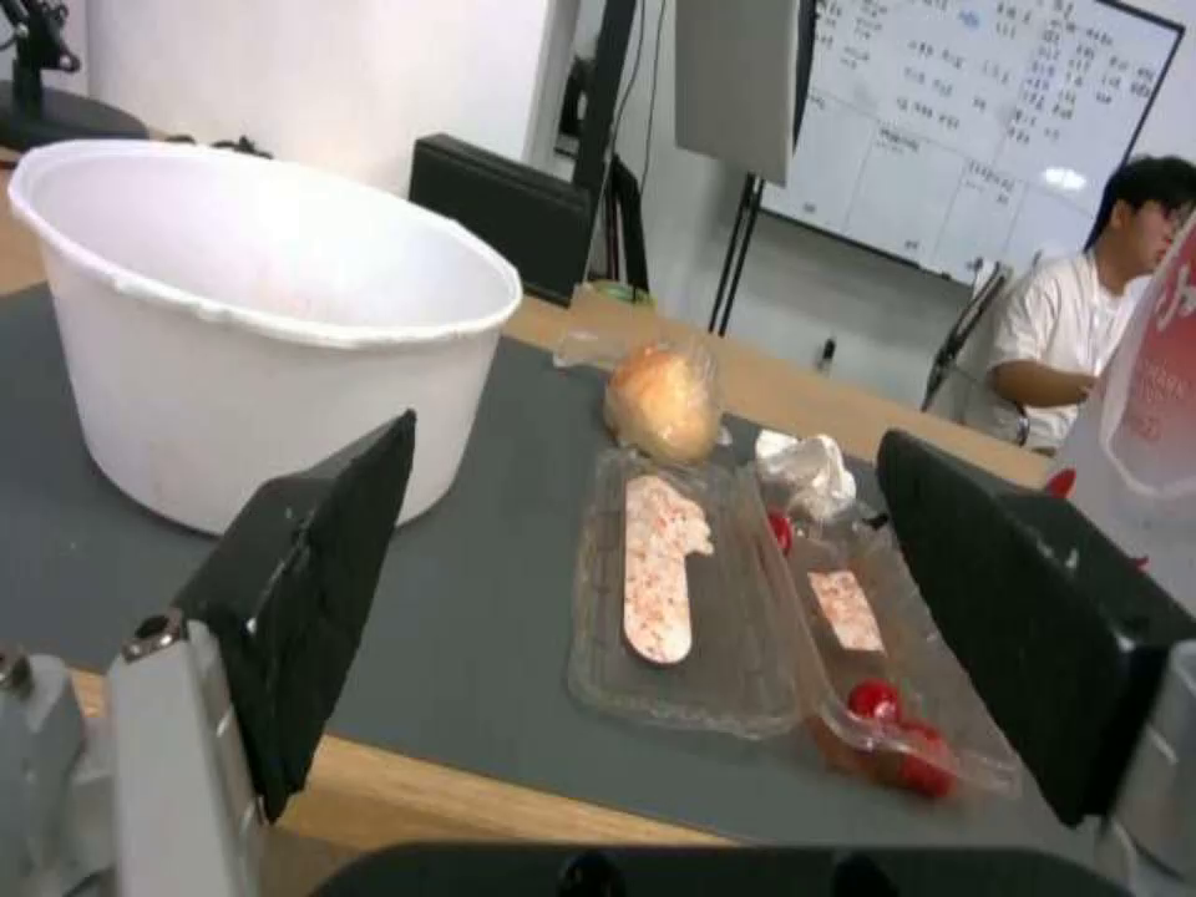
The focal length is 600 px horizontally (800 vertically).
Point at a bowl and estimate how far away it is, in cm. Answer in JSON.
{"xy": [249, 325], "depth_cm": 22.0}
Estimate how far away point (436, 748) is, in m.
0.231
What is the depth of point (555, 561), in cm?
33.9
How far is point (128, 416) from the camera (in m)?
0.250
